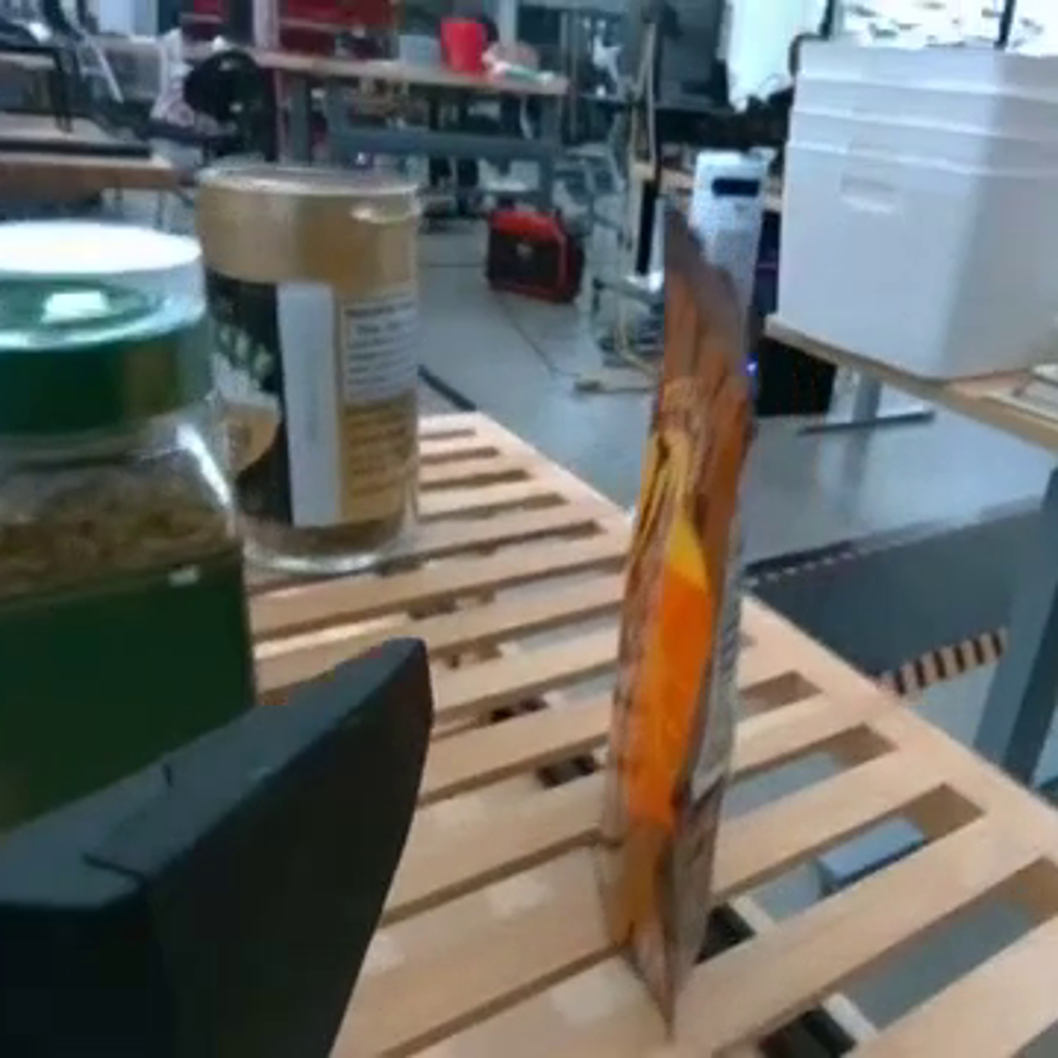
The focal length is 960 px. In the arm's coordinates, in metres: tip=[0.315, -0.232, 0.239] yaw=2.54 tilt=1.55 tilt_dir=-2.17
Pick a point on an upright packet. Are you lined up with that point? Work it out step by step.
Upright packet: at (680, 592)
Where the gripper would land if it went straight down: below the image
Error right in the image ≈ -0.008 m
Error up in the image ≈ 0.025 m
Image right, in the arm's axes = (cos(yaw), sin(yaw)) = (cos(2.54), sin(2.54)) = (-0.824, 0.566)
Image up, in the arm's axes = (-sin(yaw), cos(yaw)) = (-0.566, -0.824)
Move = error right · image right + error up · image up = -0.008 · (-0.824, 0.566) + 0.025 · (-0.566, -0.824) = (-0.008, -0.025) m
Goal = tip + move = (0.315, -0.232) + (-0.008, -0.025) = (0.307, -0.257) m
Distance to move = √((-0.008)² + (-0.025)²) = 0.026 m
Lined up (within 0.02 m)? 0.026 ≥ 0.02, so no
